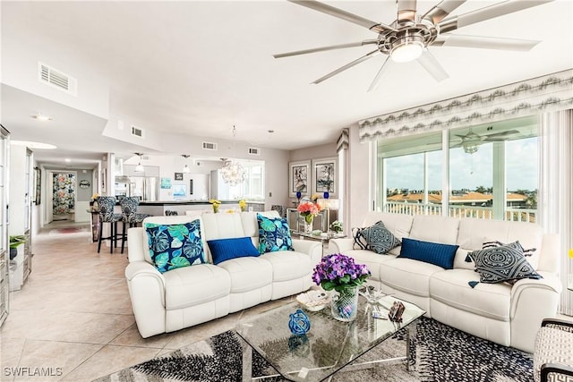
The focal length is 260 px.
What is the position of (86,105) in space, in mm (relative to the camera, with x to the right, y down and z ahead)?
(-2314, -994, 3062)

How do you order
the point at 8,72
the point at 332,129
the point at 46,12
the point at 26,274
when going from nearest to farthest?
the point at 46,12 → the point at 8,72 → the point at 26,274 → the point at 332,129

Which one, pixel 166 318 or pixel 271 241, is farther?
pixel 271 241

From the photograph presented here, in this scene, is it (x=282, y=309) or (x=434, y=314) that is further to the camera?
(x=434, y=314)

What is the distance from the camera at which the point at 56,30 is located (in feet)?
7.16

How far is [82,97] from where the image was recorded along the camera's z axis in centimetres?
301

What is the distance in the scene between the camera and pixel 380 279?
9.85 ft

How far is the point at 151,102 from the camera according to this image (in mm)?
3938

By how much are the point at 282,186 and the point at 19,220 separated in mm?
5829

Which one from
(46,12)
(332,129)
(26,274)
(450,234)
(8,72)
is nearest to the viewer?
(46,12)

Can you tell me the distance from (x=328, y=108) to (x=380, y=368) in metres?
3.50

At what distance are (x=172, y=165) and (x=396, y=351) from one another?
8377 mm

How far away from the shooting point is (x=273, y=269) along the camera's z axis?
9.66ft

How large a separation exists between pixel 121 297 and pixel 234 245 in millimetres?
1487

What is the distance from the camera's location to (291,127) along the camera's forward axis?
5465 millimetres

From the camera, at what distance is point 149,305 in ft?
7.12

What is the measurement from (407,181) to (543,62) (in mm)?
2336

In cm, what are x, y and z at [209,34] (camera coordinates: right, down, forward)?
(-64, -132, 222)

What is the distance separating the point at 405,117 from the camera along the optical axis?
172 inches

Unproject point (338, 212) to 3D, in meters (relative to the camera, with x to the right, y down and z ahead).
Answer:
(1.31, 0.54, 6.61)

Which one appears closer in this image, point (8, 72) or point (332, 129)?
point (8, 72)

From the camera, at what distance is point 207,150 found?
21.6 feet

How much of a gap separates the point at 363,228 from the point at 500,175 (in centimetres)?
197
